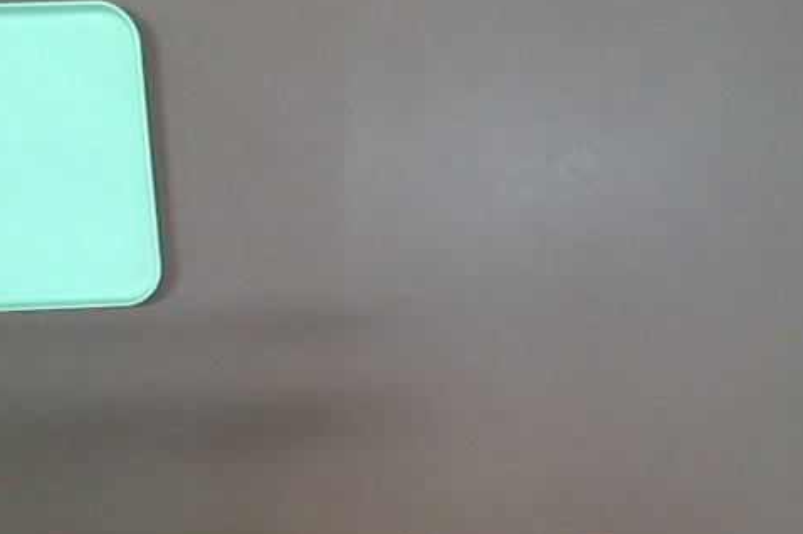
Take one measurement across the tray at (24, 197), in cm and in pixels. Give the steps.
Real span ≈ 26.9 cm
Edge pixels: (16, 3), (24, 309)
Apparent span = √((24 - 16)² + (309 - 3)²) = 306 px
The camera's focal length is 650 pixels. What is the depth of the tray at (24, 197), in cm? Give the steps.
Distance from the camera = focal length × real span / apparent span = 650 × 26.9 / 306 = 57.1 cm
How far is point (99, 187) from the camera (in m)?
0.585
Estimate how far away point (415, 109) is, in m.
0.586
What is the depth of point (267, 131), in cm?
58.6
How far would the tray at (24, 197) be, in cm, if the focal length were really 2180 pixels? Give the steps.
Distance from the camera = focal length × real span / apparent span = 2180 × 26.9 / 306 = 191.6 cm
